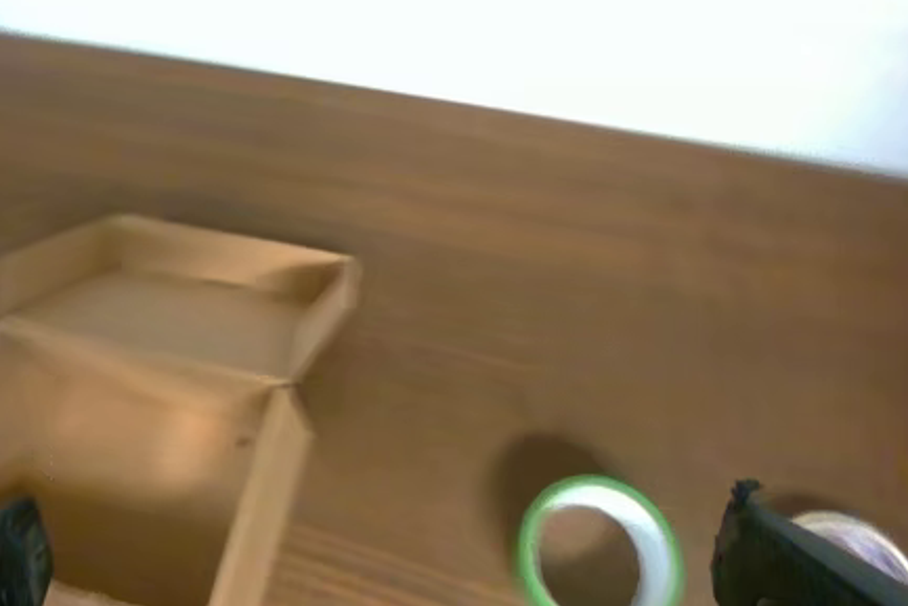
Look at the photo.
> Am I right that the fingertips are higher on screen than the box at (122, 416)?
no
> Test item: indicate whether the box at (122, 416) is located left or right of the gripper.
left
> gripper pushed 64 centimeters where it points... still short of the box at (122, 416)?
no
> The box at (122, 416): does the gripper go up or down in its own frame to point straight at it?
down
